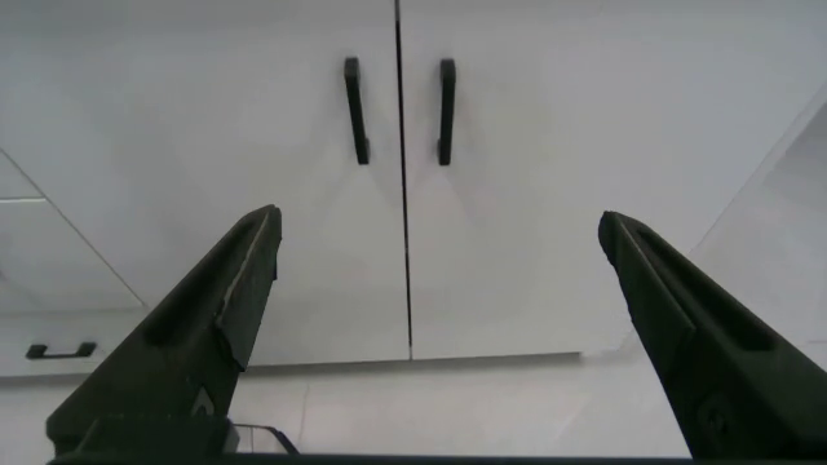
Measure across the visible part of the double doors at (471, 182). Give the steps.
True span ≈ 73.2 cm
Edge pixels: (35, 182), (743, 182)
Span in the image = 743 - 35 = 708 px
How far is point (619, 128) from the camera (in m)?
0.389
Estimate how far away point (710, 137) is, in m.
0.396
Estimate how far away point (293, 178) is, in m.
0.430
